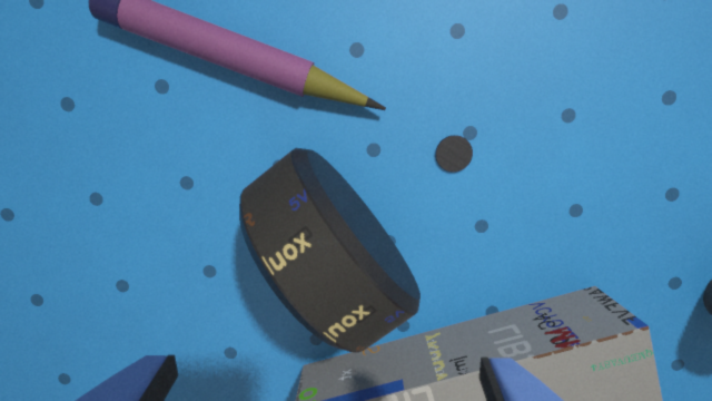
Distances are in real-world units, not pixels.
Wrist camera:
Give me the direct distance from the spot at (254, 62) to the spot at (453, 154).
10.5 cm.
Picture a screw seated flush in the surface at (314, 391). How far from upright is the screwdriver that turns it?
90 degrees.
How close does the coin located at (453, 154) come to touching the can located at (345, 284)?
4.2 cm.
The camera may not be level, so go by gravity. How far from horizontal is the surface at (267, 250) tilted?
29 degrees.
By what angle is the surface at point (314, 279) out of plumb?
84 degrees.
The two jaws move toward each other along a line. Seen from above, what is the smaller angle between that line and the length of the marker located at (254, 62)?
21 degrees.
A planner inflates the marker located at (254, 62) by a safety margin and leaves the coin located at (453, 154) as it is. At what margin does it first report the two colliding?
3.3 cm.
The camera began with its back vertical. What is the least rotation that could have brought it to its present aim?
78 degrees.
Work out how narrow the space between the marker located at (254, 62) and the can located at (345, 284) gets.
2.8 cm.
